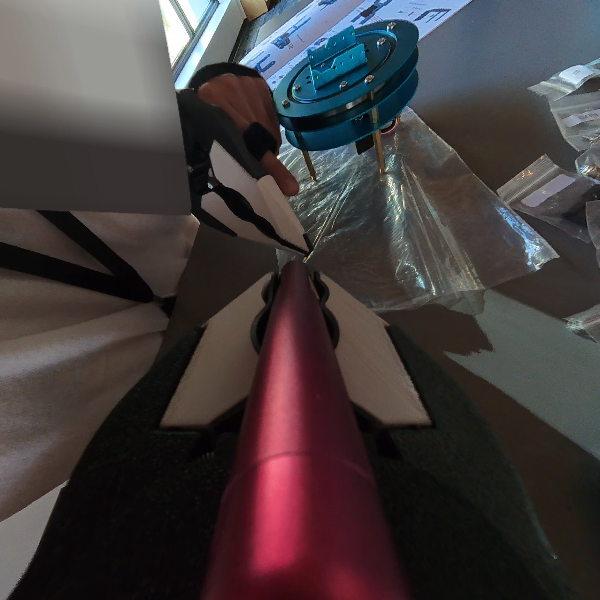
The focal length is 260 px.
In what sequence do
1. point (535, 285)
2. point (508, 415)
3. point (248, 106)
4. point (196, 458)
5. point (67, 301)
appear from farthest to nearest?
point (248, 106)
point (67, 301)
point (535, 285)
point (508, 415)
point (196, 458)

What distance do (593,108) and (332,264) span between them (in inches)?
8.53

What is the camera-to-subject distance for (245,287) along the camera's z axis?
24.3 centimetres

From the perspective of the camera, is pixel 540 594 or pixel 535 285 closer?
pixel 540 594

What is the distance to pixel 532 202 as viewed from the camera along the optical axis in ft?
0.570

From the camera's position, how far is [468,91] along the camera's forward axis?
0.247 meters

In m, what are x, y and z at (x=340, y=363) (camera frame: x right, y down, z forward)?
(0.012, 0.019, 0.078)

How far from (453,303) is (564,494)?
0.322ft

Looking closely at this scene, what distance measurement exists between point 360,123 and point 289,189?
7.5 centimetres

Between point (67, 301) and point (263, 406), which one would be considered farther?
point (67, 301)

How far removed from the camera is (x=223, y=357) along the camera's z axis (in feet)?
0.266

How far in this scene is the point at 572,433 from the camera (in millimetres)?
118

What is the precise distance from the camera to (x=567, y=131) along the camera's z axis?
0.614 ft

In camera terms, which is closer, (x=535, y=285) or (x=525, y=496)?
(x=525, y=496)

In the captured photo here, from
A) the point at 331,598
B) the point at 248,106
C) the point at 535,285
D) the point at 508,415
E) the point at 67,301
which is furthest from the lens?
the point at 248,106

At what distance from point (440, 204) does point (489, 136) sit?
77 millimetres

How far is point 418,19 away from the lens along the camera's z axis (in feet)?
1.136

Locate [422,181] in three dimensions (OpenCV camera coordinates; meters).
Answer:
(0.104, -0.101, 0.218)

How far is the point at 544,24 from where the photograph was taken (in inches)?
9.77

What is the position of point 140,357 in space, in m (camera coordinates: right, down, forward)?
(-0.142, 0.050, 0.229)

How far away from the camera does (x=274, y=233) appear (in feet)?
0.687

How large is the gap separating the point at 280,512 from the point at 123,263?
0.236 meters

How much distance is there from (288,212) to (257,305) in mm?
113
